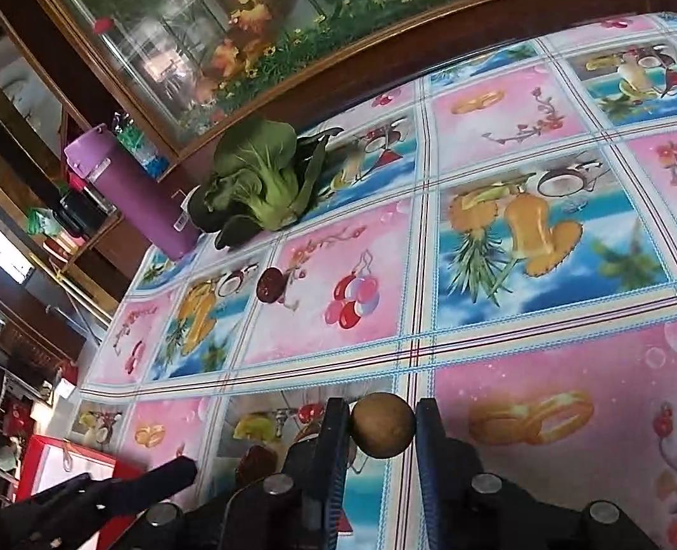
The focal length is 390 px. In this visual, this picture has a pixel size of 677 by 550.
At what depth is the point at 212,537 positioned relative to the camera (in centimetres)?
6.5

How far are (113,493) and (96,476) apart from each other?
18.5cm

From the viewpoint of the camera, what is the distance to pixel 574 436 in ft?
0.400

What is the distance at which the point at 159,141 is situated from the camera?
1321mm

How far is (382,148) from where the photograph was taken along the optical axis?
14.53 inches

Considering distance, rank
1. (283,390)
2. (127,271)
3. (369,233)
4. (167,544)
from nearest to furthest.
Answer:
(167,544)
(283,390)
(369,233)
(127,271)

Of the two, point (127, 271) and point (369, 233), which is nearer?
point (369, 233)

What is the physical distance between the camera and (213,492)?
20.5 cm

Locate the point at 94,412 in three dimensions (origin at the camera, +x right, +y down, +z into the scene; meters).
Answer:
(-0.285, 0.148, 0.365)

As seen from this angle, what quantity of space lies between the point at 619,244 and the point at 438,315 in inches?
4.16

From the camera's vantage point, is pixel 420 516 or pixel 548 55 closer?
pixel 420 516

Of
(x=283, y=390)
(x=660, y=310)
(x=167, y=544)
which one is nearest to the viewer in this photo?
(x=167, y=544)

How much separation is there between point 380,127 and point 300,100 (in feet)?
2.818

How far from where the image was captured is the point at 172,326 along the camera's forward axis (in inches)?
14.89

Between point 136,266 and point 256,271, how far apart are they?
59.35 inches

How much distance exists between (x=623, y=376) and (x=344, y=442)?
118 mm

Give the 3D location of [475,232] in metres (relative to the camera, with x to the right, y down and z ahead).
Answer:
(0.083, -0.027, 0.226)

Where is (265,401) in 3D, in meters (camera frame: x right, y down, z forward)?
(-0.046, 0.077, 0.230)

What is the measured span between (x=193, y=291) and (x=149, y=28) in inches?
48.31

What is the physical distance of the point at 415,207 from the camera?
0.277 metres

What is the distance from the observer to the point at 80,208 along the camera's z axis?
1466 millimetres

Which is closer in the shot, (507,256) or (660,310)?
(660,310)

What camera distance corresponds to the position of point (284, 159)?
34.7cm
